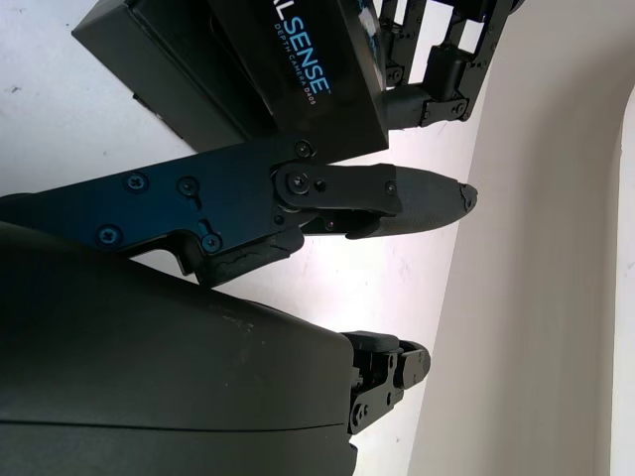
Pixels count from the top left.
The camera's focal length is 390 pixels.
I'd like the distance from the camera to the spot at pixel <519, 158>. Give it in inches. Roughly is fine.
about 33 in
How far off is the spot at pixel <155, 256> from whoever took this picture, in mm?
about 176 mm
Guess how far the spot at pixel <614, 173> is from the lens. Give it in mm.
about 645 mm
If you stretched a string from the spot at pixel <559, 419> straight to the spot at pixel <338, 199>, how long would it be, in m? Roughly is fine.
about 0.68 m
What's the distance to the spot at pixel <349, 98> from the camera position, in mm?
about 139 mm
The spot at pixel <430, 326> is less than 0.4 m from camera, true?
no
